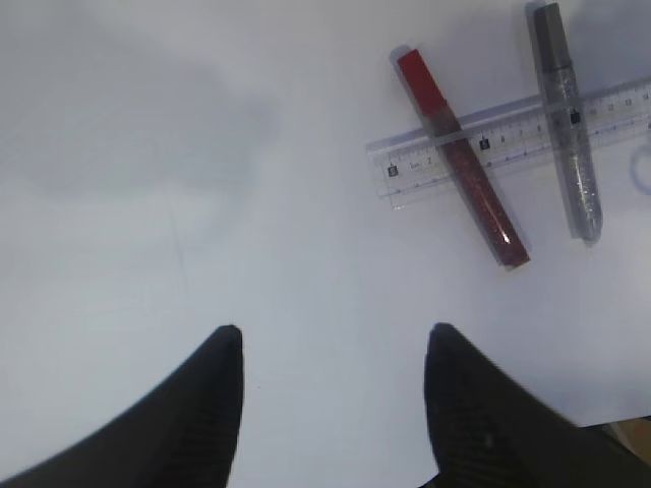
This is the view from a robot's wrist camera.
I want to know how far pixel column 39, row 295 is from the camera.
261 mm
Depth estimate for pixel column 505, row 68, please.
267 mm
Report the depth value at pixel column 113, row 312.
265 mm
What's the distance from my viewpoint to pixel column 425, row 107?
256 mm
